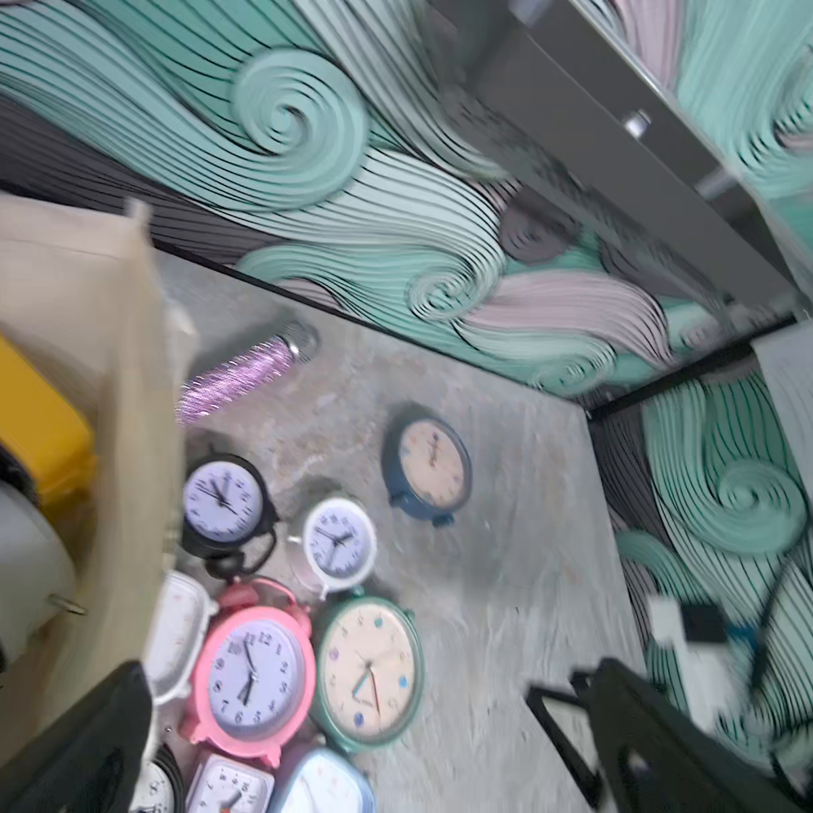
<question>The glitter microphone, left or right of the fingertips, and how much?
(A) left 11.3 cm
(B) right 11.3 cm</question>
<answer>(A) left 11.3 cm</answer>
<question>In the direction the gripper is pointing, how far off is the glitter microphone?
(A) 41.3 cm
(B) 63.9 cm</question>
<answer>(A) 41.3 cm</answer>
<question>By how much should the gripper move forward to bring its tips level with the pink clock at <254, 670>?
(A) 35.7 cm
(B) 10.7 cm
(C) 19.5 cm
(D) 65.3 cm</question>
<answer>(C) 19.5 cm</answer>
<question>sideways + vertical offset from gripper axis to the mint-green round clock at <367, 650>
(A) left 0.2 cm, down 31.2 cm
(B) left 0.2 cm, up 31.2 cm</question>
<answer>(A) left 0.2 cm, down 31.2 cm</answer>
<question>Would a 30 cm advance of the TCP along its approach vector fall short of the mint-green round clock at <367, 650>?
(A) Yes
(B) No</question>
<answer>(B) No</answer>
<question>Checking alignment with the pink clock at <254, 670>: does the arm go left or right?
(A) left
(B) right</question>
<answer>(A) left</answer>
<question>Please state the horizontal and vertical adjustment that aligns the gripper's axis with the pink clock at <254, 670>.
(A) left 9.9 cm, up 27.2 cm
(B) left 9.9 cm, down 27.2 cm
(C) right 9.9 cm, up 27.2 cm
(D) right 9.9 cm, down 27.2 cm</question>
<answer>(B) left 9.9 cm, down 27.2 cm</answer>
